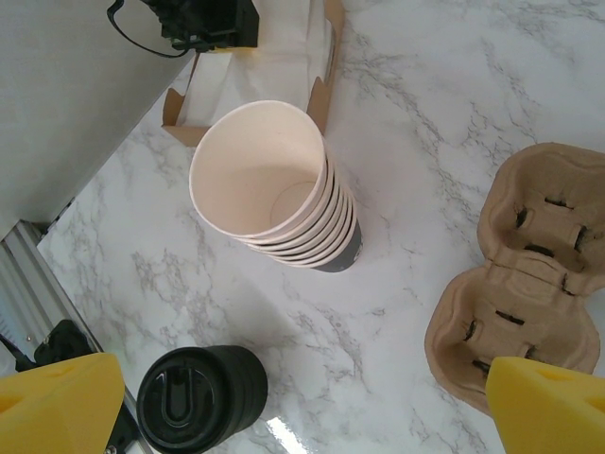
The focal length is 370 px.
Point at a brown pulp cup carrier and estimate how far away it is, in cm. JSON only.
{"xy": [517, 305], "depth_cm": 29.2}
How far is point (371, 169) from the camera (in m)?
0.427
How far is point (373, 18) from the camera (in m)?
0.484
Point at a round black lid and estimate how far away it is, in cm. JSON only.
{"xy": [183, 392], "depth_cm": 31.1}
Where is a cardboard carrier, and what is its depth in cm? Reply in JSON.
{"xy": [190, 136], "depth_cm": 48.9}
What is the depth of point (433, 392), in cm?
34.5
